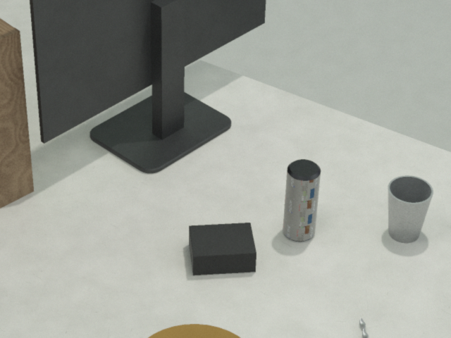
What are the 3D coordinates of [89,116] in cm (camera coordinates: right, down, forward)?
(-22.7, -8.7, 204.8)

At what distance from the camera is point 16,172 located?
2.026 meters

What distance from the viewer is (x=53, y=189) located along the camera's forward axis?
208.3 cm

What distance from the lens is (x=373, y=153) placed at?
86.16 inches

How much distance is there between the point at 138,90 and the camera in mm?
2116

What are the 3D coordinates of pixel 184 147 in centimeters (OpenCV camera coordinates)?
(-7.1, -3.8, 217.0)

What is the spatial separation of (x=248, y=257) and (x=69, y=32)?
1.468 feet

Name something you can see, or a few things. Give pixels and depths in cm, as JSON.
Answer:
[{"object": "monitor", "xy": [129, 60], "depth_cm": 206.1}, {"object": "cup", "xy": [407, 207], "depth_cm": 194.0}]

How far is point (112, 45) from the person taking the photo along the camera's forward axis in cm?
201.2

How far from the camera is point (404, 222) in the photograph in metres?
1.966

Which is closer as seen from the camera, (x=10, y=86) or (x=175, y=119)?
(x=10, y=86)

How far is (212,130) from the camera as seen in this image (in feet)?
7.257

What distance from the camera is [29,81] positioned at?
2339 mm

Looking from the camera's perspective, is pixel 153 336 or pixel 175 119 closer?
pixel 153 336

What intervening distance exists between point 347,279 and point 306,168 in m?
0.185

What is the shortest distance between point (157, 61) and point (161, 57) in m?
0.015

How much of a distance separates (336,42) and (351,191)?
7.273 ft
